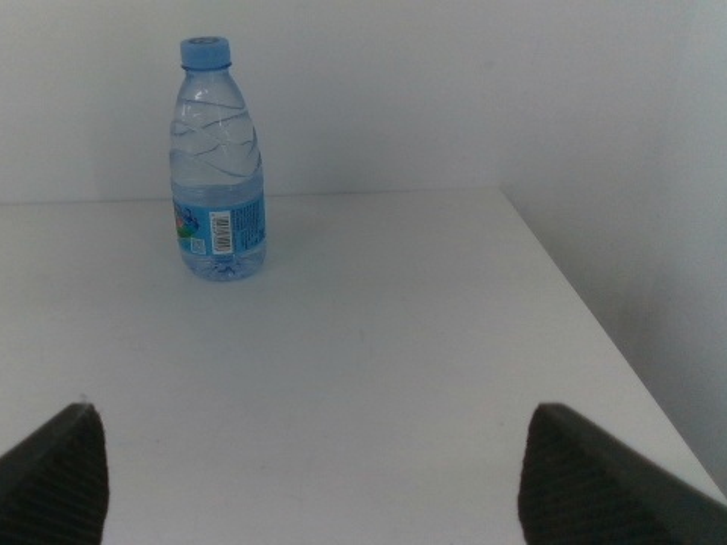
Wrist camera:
the bottle width (inches): 2.5
